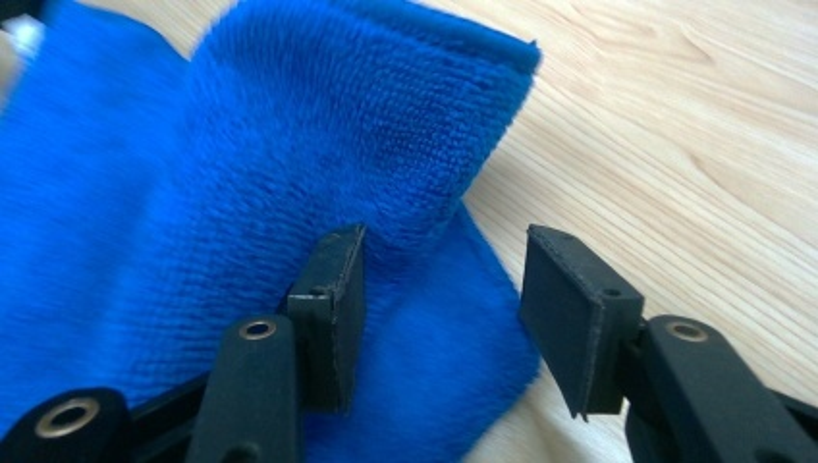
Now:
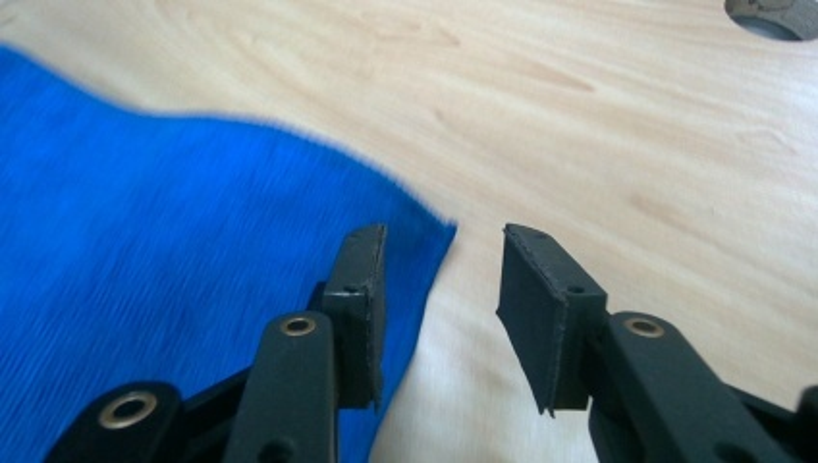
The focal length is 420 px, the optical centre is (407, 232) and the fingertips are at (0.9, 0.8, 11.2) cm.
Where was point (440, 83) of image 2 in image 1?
[694, 116]
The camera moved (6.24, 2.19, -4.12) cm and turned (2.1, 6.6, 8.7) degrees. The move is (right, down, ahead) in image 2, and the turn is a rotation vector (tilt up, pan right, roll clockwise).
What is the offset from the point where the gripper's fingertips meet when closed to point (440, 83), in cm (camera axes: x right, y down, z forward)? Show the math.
Match in image 1: (694, 116)
Lens distortion: small
Without the rotation = (694, 116) rotated by (-2.1, -6.6, -8.7) degrees = (608, 104)
Shift in x = 608 − 440 = 168 px
Pixels from centre = 608 − 407 = 201 px
Depth = (focal length × move right − pixels from centre × move ahead) ÷ shift = (420 × 6.24 − 201 × (-4.12)) ÷ 168 = (2620.8 − (-828.12)) ÷ 168 = 3448.92 ÷ 168 = 20.5 cm
Right of the camera = (x − centre x) × depth ÷ focal length = (440 − 407) × 20.5 ÷ 420 = 1.6 cm
Down from the camera = (y − centre y) × depth ÷ focal length = (83 − 232) × 20.5 ÷ 420 = -7.3 cm
From the fingertips = (right, down, depth) − fingertips = (1.6, -7.3, 20.5) − (0.9, 0.8, 11.2) = (0.7, -8.1, 9.3) cm
Between the fingers? no
